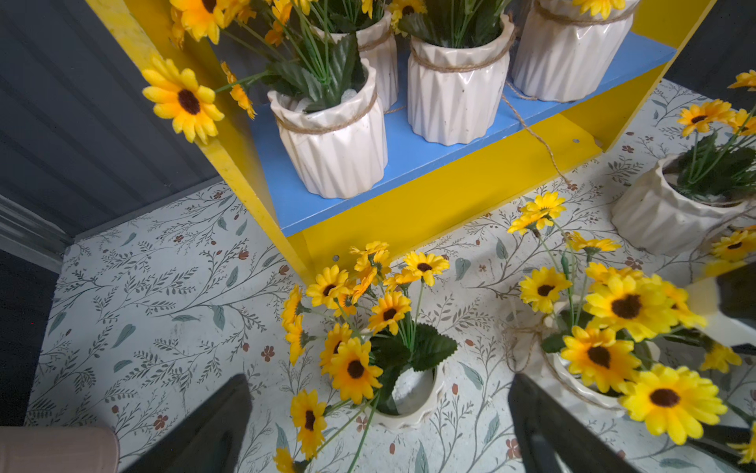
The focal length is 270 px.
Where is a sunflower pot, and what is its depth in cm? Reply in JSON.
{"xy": [334, 140], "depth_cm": 19.5}
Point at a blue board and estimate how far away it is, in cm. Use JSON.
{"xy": [415, 156], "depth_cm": 26.3}
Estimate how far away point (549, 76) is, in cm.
26.7
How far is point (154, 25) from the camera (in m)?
0.132
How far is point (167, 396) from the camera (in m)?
0.307
